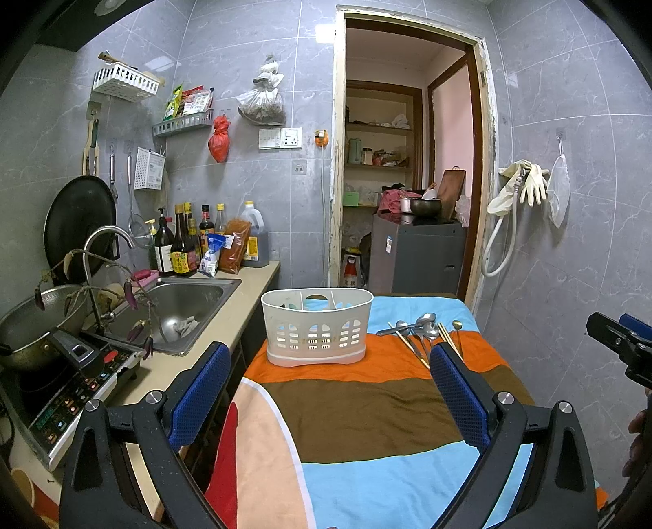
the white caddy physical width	17.8 cm
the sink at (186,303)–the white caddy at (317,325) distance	63.1 cm
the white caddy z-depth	39.6 cm
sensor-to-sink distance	79.1 cm
